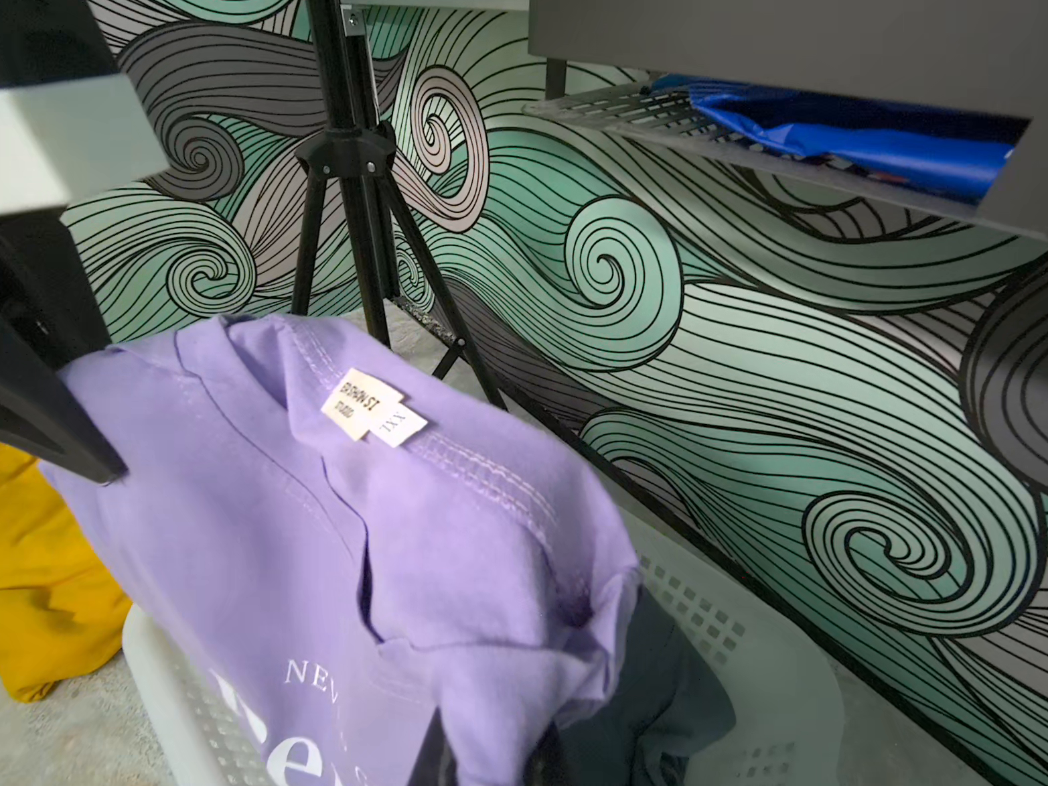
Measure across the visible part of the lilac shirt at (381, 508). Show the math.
Actual size ≈ 13.1 cm
Edges: (192, 657), (505, 412)
Size in pixels = √((505 − 192)² + (657 − 412)²) = 397 px
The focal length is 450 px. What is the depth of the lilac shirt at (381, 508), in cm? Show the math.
Distance = focal length × actual size / size in pixels = 450 × 13.1 / 397 = 14.8 cm
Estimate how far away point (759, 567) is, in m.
0.435
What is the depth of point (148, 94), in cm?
48.8
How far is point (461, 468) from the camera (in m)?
0.130
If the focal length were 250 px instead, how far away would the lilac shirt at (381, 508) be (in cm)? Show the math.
Distance = focal length × actual size / size in pixels = 250 × 13.1 / 397 = 8.2 cm
